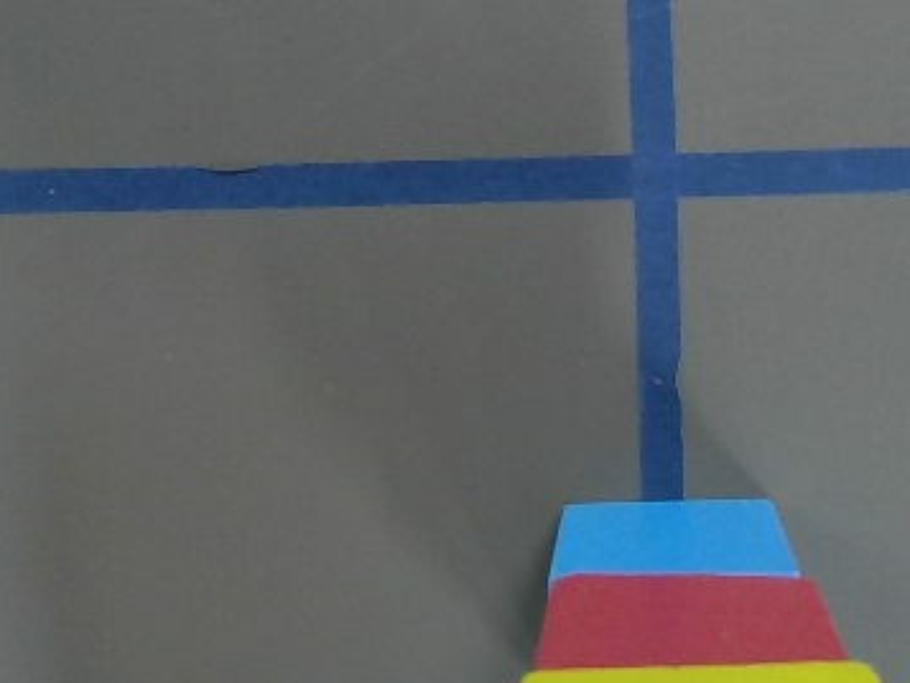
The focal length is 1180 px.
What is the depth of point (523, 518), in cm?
27.5
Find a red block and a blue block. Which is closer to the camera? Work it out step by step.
Red block: at (605, 620), depth: about 20.0 cm
Blue block: at (638, 526), depth: about 25.4 cm
Depths: 20.0 < 25.4
Closer: red block
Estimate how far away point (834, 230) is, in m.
0.268
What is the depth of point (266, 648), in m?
0.279
